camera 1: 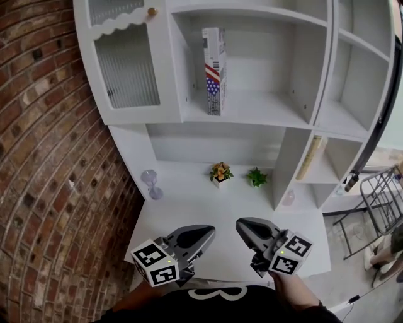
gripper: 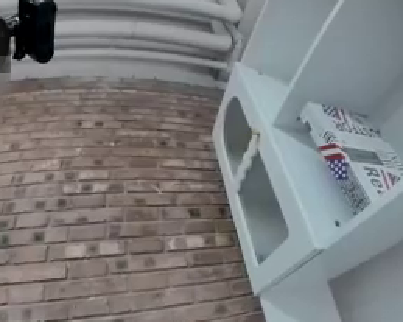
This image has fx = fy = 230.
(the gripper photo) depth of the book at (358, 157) 34.5 centimeters.
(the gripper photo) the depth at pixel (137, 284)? 61.1 centimeters.
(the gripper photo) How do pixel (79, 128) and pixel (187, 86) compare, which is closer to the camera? Pixel (79, 128).
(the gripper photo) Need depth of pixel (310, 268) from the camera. 40.1 centimeters.
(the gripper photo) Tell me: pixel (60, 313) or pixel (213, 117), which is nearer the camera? Pixel (60, 313).
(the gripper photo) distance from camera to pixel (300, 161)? 47.2 centimeters.
